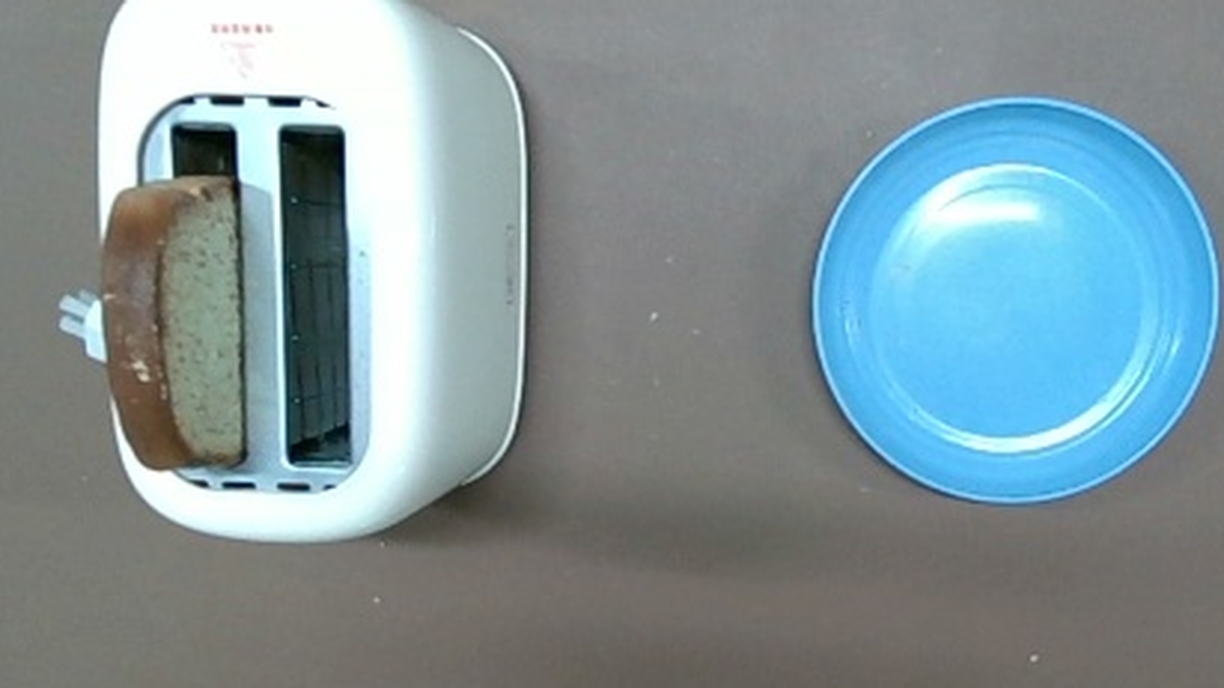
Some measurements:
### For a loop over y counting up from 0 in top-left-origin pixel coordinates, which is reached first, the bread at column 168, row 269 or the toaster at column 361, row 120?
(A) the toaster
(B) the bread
A

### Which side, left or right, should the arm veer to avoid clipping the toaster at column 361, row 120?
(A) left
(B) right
B

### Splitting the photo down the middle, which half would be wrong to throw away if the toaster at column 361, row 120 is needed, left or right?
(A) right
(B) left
B

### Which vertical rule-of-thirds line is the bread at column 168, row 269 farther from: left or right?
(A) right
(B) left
A

